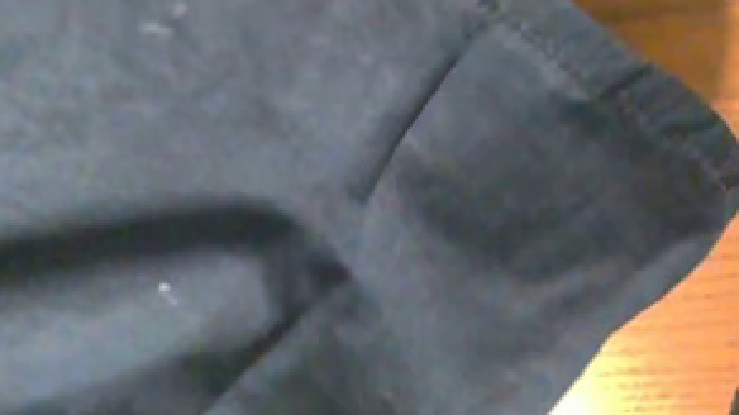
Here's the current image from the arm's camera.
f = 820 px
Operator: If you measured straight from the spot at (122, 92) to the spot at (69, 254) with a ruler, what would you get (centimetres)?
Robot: About 4.7cm
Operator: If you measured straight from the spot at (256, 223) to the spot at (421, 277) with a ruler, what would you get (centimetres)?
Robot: About 4.4cm
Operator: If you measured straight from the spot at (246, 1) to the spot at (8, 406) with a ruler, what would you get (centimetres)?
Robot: About 13.3cm
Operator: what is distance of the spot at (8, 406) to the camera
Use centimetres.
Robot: About 22.9cm
